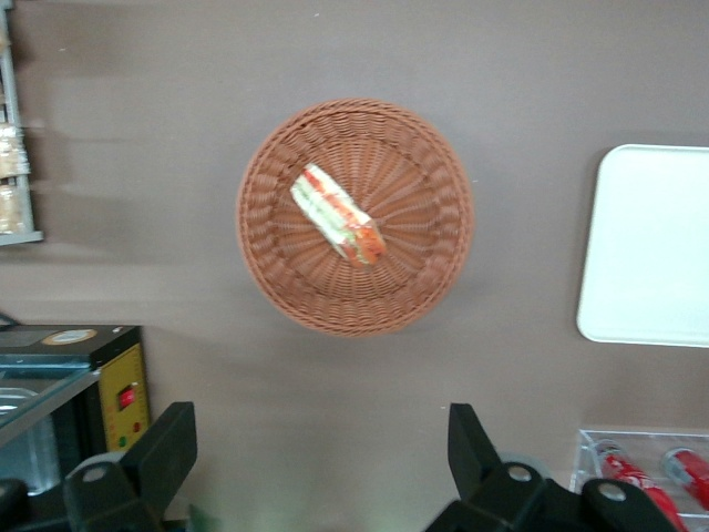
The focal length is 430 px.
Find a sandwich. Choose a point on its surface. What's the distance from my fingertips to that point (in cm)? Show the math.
Where the fingertips would meet: at (325, 409), depth: about 16.3 cm
Sandwich: at (338, 214), depth: about 48.8 cm
Ahead = object depth - fingertip depth = 48.8 - 16.3 = 32.5 cm
Right of the fingertips: about -1.0 cm
Down from the fingertips: about -11.7 cm
Total distance = sqrt(ahead^2 + right^2 + down^2) = sqrt(32.5^2 + (-1.0)^2 + (-11.7)^2) = 34.6 cm
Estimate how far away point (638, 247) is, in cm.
57.5
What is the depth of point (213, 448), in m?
0.665
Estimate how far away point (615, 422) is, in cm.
62.7
